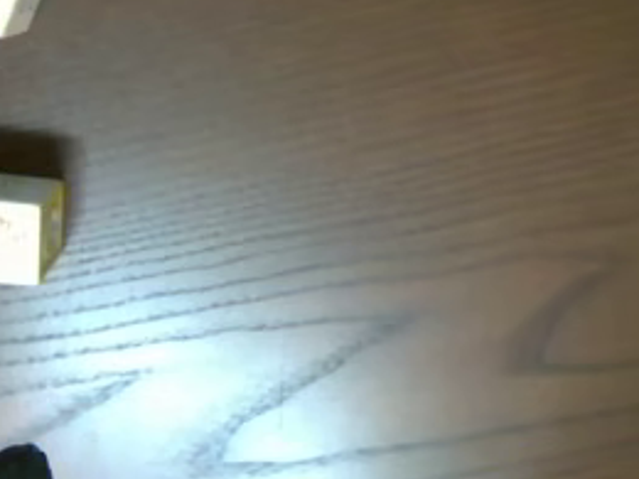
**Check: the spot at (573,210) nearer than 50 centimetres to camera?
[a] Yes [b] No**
a

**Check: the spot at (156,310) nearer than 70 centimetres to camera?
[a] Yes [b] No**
a

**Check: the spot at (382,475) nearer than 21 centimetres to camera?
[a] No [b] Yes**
a

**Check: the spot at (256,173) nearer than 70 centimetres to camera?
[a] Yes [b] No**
a

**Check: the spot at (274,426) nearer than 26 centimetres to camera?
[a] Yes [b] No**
b

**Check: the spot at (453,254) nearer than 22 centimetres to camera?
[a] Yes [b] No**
b

